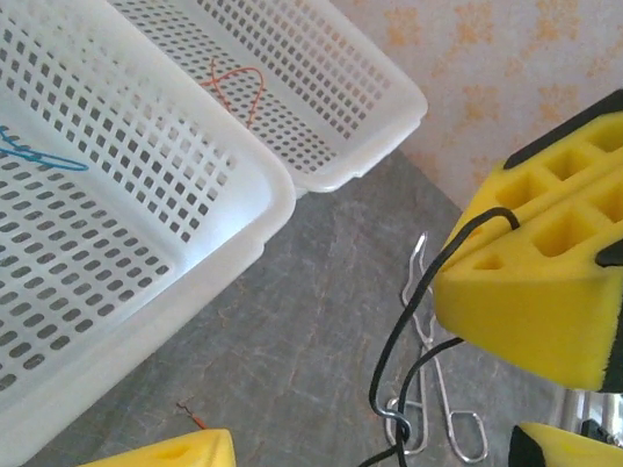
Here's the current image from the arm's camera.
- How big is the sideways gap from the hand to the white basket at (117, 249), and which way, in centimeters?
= 17.2 to the left
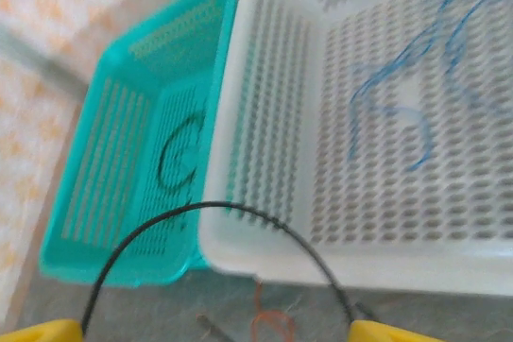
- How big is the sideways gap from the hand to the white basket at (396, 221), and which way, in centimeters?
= 14.6 to the right
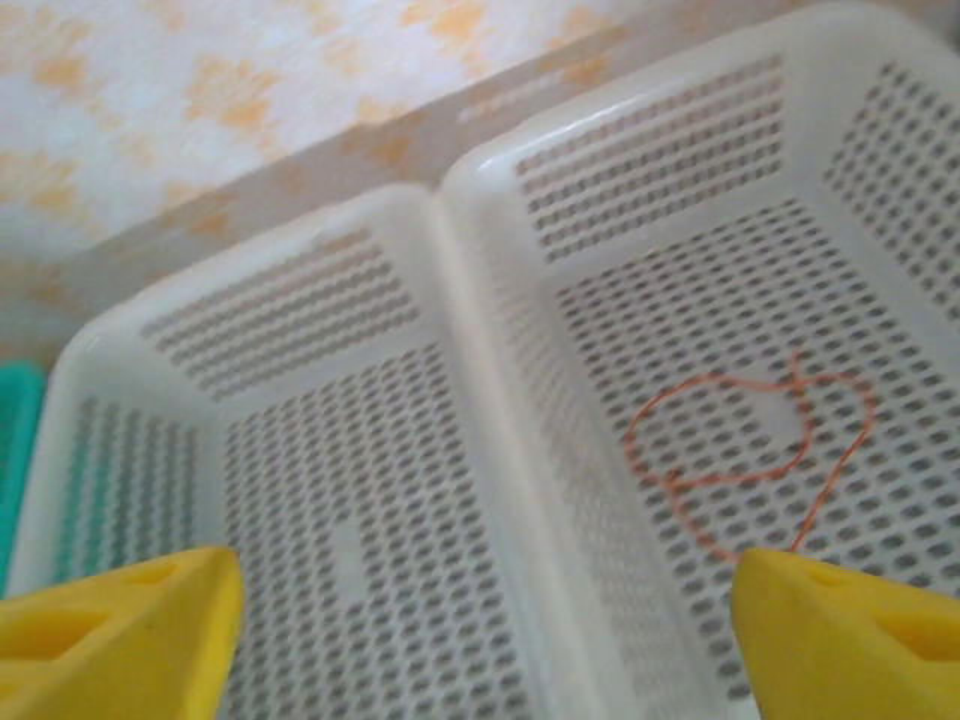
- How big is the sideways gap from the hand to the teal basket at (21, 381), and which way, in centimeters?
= 28.8 to the left
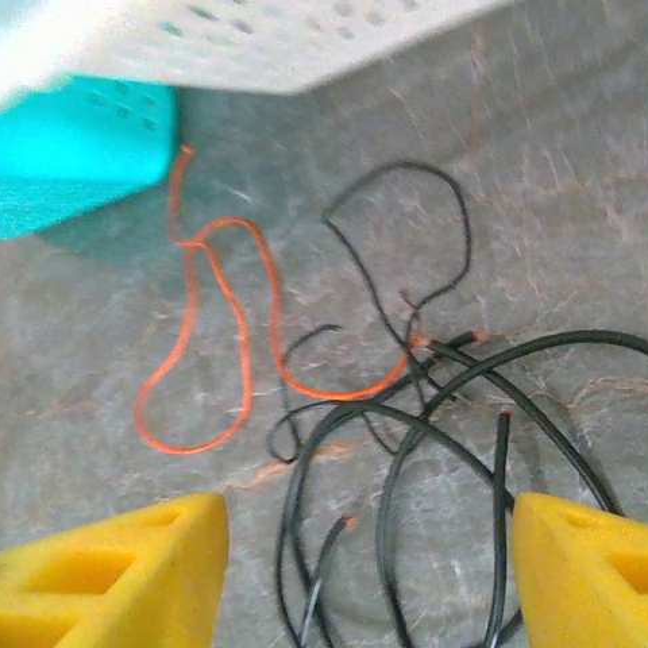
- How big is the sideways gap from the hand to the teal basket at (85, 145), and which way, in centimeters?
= 11.4 to the left
